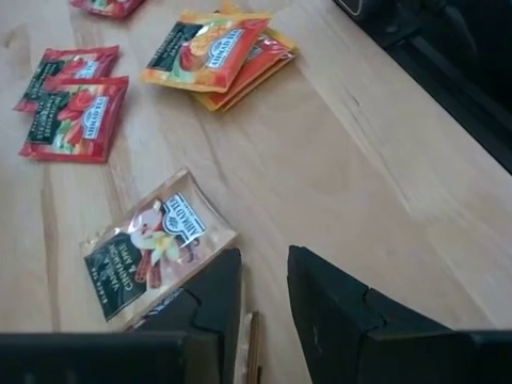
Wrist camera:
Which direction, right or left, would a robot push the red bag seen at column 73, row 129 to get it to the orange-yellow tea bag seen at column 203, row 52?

right

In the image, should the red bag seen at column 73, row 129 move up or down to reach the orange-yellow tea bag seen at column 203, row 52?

up

